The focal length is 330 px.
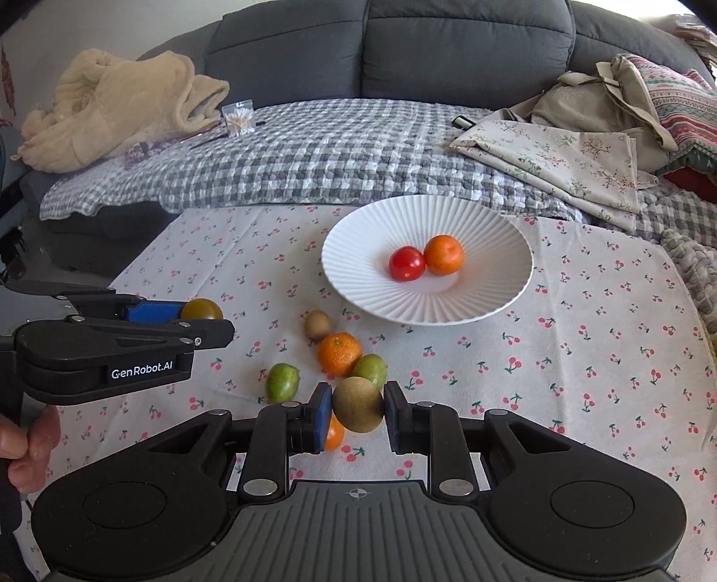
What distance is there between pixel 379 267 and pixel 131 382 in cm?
28.0

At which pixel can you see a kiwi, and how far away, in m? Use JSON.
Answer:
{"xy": [357, 410], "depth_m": 0.126}

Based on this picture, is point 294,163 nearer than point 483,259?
No

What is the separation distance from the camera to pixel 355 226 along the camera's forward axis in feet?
1.245

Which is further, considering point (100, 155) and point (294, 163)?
point (100, 155)

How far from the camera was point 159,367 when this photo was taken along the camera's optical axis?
0.425 feet

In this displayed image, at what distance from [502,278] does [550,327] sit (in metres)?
0.069

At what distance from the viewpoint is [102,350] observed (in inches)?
3.98

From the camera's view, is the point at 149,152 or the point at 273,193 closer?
the point at 273,193

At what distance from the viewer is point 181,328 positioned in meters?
0.156

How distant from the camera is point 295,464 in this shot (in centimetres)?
23.0

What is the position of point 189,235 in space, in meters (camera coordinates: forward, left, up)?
(0.486, 0.276, 0.121)

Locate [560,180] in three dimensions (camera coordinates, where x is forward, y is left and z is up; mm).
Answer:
(393, -290, 188)

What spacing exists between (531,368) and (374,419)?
0.200m

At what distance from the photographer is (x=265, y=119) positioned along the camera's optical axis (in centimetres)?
76.5

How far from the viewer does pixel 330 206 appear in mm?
476

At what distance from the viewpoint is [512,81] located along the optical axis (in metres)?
0.632

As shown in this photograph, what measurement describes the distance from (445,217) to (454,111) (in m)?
0.498
